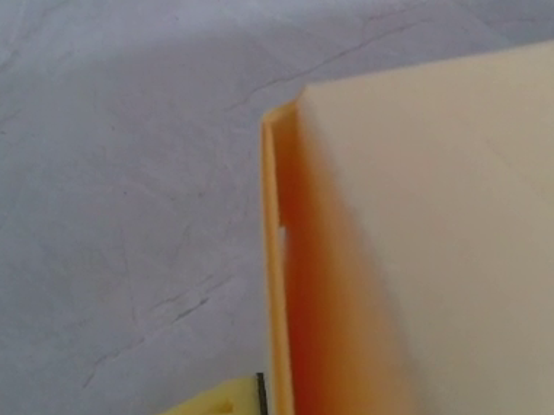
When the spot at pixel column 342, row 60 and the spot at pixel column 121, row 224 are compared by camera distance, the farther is the spot at pixel column 342, row 60.
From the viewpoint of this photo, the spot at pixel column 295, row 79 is 6.3in away.
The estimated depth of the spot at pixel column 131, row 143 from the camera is 5.7in.
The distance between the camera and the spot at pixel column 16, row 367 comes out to 4.9in.
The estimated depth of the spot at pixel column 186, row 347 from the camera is 5.1in.
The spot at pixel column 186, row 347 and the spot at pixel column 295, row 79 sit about 3.1in from each other.
